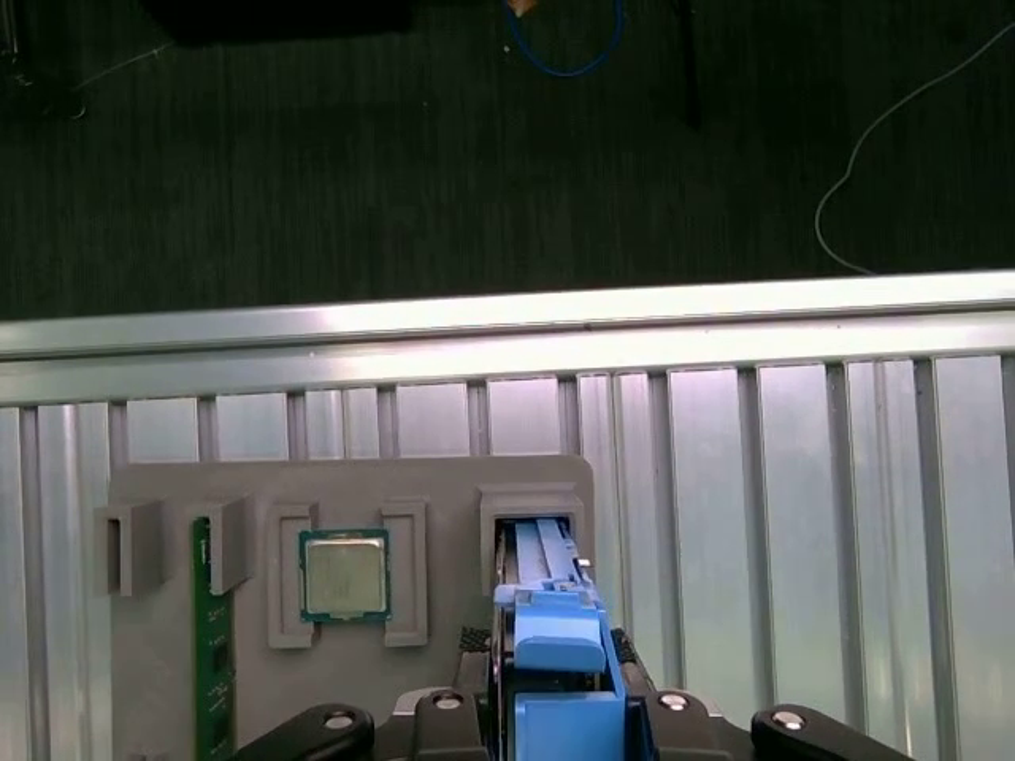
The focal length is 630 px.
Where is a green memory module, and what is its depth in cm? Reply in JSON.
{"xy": [210, 633], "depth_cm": 24.7}
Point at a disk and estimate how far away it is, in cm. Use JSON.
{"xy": [552, 633], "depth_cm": 12.5}
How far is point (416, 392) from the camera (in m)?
0.27
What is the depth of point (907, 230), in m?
1.11
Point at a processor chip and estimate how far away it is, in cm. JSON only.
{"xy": [346, 576], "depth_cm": 25.2}
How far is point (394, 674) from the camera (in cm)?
26.1
